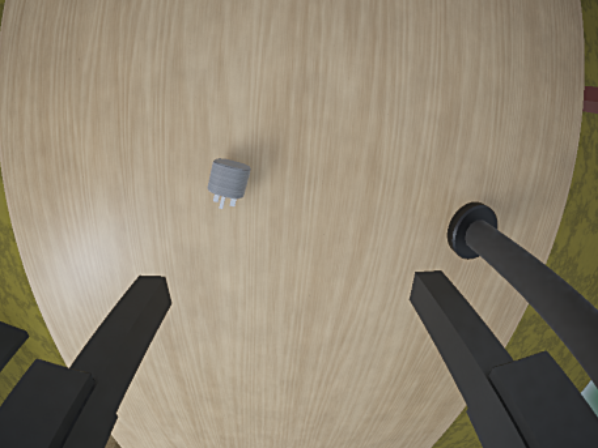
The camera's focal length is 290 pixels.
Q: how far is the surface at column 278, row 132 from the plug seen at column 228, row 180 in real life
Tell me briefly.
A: Best guess: 8.6cm.
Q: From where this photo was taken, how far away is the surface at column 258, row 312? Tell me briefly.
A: Looks like 43.8cm.
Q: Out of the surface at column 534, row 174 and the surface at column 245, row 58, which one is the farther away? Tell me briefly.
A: The surface at column 534, row 174 is farther.
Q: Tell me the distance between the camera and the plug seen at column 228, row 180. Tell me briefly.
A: I'd estimate 32.1cm.
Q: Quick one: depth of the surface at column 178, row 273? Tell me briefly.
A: I'd say 40.6cm.
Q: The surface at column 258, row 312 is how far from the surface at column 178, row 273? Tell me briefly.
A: Around 13.8cm.
